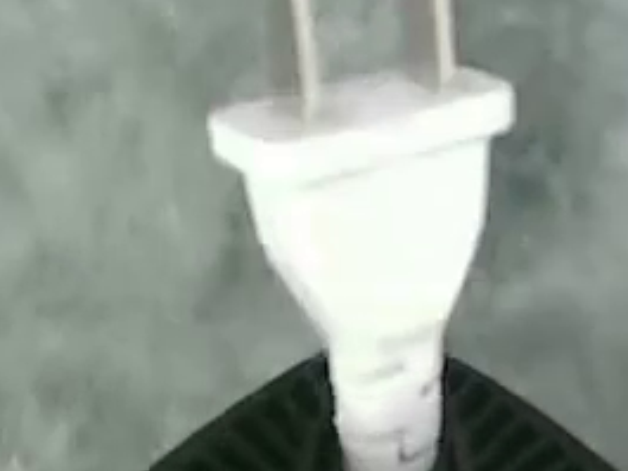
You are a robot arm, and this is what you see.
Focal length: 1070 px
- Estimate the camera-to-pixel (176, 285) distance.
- 13.4 cm
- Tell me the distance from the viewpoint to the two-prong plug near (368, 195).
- 9.8 cm
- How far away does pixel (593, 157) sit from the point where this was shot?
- 12.8 cm
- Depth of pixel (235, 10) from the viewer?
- 12.1 cm
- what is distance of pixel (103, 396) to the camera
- 14.0 cm
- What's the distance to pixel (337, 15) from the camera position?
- 12.2 cm
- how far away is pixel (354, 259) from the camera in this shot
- 10.1 cm
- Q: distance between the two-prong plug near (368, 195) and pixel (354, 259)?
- 0.7 cm
